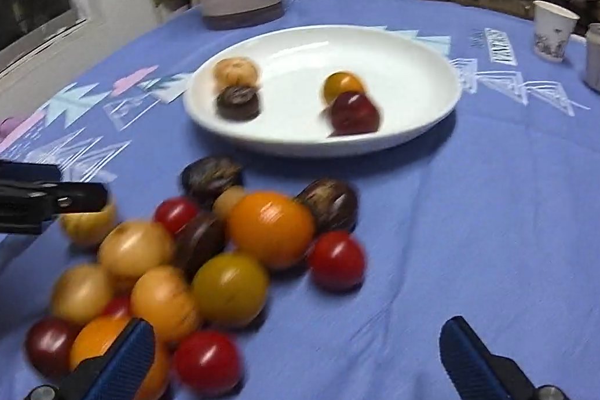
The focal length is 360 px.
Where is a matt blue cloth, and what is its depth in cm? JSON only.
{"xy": [505, 247], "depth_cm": 19.5}
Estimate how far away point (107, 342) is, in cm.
13.3
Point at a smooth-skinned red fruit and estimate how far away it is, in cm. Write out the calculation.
Position in the image: (338, 260)
Opposite edges: (308, 269), (365, 255)
Apparent size = sqrt((365 - 308)^2 + (269 - 255)^2) = 59 px
True size ≈ 3.1 cm
Depth = focal length * true size / apparent size = 360 * 3.1 / 59 = 18.9 cm
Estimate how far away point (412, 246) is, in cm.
20.5
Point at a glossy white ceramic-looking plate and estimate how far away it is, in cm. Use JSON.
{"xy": [424, 97], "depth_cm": 30.6}
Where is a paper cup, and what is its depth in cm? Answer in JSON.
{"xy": [554, 31], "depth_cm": 35.7}
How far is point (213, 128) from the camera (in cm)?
25.3
